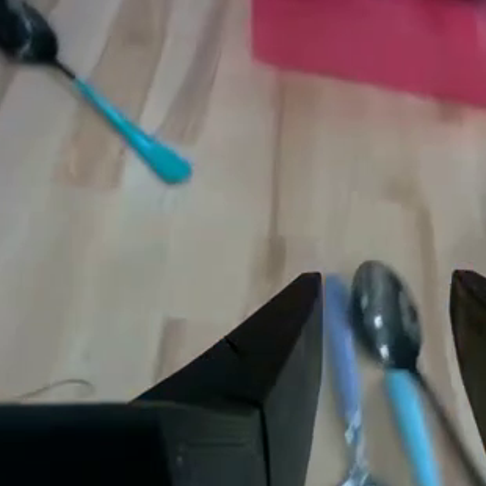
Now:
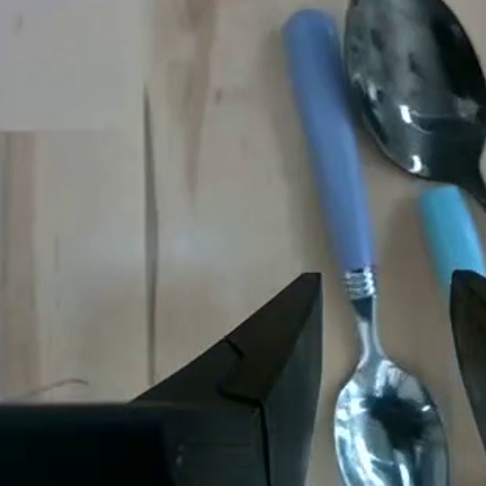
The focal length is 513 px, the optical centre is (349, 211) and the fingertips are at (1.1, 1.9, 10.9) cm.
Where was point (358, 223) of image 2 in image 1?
[353, 384]
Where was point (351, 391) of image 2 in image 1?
out of view
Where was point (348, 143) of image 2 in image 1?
[348, 339]
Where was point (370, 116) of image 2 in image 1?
[361, 326]
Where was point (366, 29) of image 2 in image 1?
[362, 282]
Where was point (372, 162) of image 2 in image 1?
[361, 353]
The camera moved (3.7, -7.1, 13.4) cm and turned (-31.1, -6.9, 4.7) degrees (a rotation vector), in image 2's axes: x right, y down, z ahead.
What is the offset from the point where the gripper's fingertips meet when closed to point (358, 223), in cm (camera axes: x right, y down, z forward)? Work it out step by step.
Same point in image 1: (353, 384)
Lens distortion: small
With the camera's turn undone = (353, 384) rotated by (31.1, 6.9, -4.7) degrees = (418, 94)
Parallax in y = 94 - 223 = -129 px
Pixels from centre = 94 - 211 = -117 px
Depth = (focal length · move down - pixels from centre · move ahead) / parallax = (513 · (-7.1) - (-117) · 13.4) / (-129) = (-3642.3 - (-1567.8)) / (-129) = -2074.5 / (-129) = 16.1 cm
Right of the camera = (x - centre x) · depth / focal length = (358 - 349) · 16.1 / 513 = 0.3 cm
Down from the camera = (y - centre y) · depth / focal length = (223 - 211) · 16.1 / 513 = 0.4 cm
Offset = (right, down, depth) - fingertips = (0.3, 0.4, 16.1) - (1.1, 1.9, 10.9) = (-0.8, -1.5, 5.2) cm
Would the fingertips close on that exact spot? no
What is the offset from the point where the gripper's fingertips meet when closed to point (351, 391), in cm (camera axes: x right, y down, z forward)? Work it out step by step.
Same point in image 1: out of view, so can't triangulate
Depth by eye ≈ 15.7 cm
Right of the camera = (x - centre x) · depth / focal length = (351 - 349) · 15.7 / 513 = 0.1 cm
Down from the camera = (y - centre y) · depth / focal length = (391 - 211) · 15.7 / 513 = 5.5 cm
Offset = (right, down, depth) - fingertips = (0.1, 5.5, 15.7) - (1.1, 1.9, 10.9) = (-1.0, 3.6, 4.8) cm
Would the fingertips close on that exact spot? no
